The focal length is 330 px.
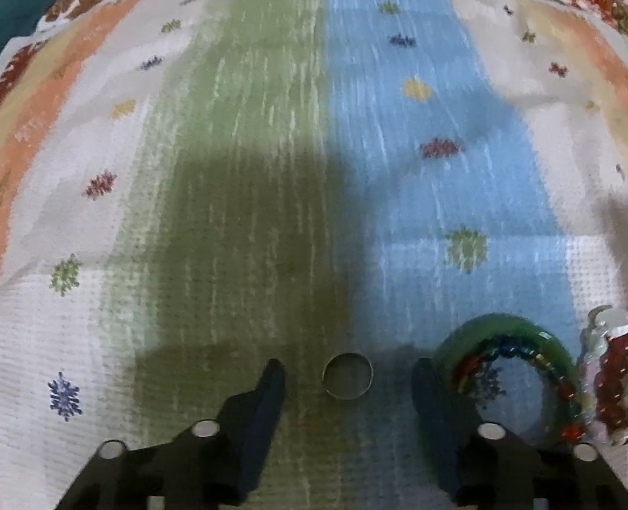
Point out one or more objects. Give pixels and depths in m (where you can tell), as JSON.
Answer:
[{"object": "striped bedspread", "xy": [246, 158], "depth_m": 0.158}, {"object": "small plain metal ring", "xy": [348, 374]}]

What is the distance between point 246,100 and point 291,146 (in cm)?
4.8

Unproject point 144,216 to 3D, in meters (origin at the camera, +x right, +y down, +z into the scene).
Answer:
(-0.083, -0.020, 0.146)

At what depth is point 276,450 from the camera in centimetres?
10.5

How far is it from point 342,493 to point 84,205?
187 millimetres

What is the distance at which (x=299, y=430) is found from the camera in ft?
0.356

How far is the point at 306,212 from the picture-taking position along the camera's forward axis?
14.5cm

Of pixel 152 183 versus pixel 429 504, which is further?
pixel 152 183

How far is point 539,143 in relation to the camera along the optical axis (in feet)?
0.503

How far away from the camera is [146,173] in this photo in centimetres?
15.7

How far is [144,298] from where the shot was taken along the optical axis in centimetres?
12.9

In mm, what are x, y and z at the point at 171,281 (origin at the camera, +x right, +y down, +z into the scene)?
(-61, 10, 132)

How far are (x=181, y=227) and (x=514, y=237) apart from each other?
0.153 metres

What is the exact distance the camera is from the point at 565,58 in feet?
0.675

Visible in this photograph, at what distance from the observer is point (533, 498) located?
0.042 meters

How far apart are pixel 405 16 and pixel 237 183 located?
208mm

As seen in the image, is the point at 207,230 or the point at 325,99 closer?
the point at 207,230

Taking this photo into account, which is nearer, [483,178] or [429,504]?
[429,504]
